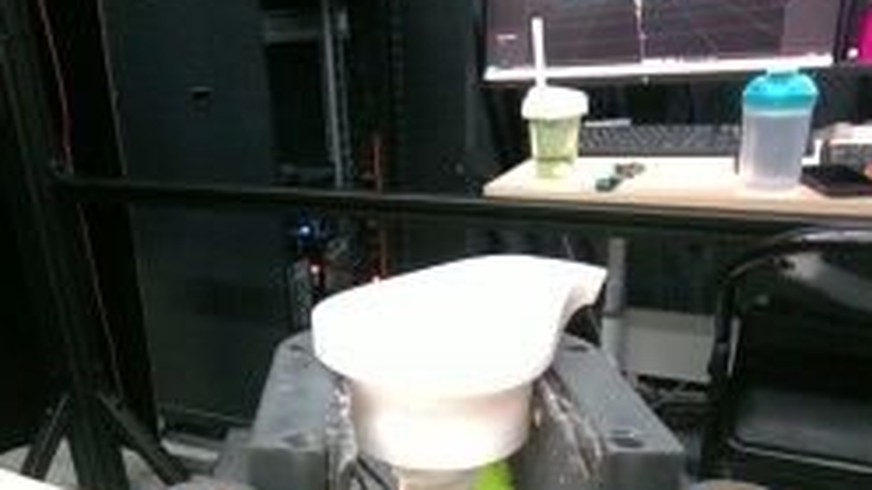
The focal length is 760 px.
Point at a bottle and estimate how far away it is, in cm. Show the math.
Pixel: (782, 89)
Endpoints: (773, 191), (782, 73)
Span in the image = sqrt((782 - 773)^2 + (191 - 73)^2) = 118 px
True span ≈ 15.4 cm
Distance from the camera = focal length * true span / span in the image = 760 * 15.4 / 118 = 99.2 cm
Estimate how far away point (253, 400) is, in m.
1.808
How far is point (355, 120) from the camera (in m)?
2.087
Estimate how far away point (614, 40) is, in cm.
137.4
